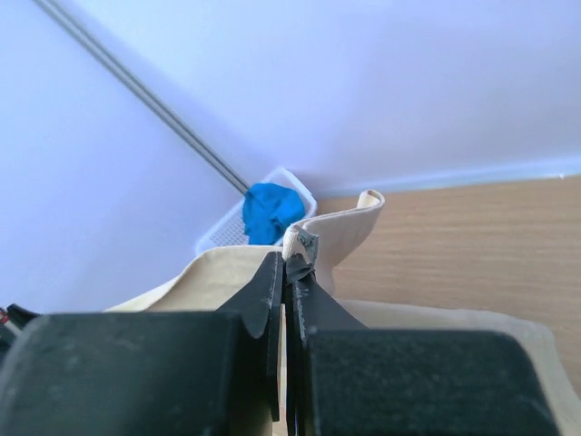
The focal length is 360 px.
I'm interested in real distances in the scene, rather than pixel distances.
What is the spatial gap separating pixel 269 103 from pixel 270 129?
85mm

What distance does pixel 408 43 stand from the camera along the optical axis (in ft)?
1.845

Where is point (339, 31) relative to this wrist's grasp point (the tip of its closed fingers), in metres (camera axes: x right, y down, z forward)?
(0.081, -0.327, 0.437)

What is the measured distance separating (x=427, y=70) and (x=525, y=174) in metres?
0.281

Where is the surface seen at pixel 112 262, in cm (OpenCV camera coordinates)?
(-43.0, 10.6, 84.6)

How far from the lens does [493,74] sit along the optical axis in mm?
553

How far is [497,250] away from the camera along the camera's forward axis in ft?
2.010

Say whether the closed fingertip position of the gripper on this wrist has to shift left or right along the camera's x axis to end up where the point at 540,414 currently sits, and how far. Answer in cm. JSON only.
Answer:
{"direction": "right", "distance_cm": 2.3}

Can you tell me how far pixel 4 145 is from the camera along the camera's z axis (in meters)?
0.705

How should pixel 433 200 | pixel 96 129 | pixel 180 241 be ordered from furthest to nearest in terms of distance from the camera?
pixel 180 241
pixel 96 129
pixel 433 200

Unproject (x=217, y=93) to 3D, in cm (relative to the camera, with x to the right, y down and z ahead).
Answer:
(-17.3, -28.8, 82.2)

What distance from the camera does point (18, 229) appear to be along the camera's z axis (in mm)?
714

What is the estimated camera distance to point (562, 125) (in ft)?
1.906

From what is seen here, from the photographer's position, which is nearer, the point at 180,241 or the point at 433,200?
the point at 433,200

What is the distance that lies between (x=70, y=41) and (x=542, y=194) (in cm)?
102.4

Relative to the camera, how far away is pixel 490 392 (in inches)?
1.19

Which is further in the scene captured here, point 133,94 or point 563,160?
point 133,94

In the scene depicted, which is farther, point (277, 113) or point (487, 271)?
point (277, 113)

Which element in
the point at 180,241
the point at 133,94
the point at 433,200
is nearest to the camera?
the point at 433,200

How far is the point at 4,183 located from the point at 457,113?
880 millimetres

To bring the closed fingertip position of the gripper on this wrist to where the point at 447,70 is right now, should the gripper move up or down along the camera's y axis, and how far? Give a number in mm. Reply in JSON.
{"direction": "up", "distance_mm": 258}

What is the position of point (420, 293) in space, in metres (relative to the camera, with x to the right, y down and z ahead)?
(0.237, 0.140, 0.650)

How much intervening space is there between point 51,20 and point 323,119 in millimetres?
635

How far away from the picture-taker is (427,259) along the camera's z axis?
68.3 cm

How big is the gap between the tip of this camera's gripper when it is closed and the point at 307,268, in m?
0.028

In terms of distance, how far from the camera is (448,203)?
72.7 centimetres
